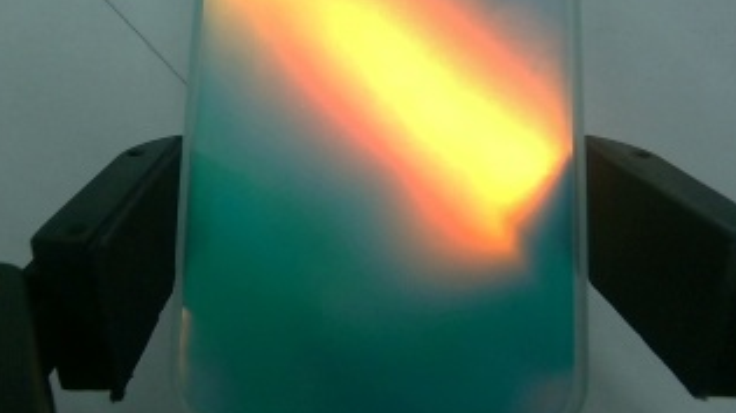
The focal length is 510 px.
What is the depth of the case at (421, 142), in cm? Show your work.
True span ≈ 6.4 cm
Opposite edges: (185, 142), (582, 142)
Apparent span = 582 - 185 = 397 px
Distance = focal length × true span / apparent span = 510 × 6.4 / 397 = 8.2 cm
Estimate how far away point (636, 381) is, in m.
0.113
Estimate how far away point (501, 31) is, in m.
0.083
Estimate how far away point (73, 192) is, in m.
0.129
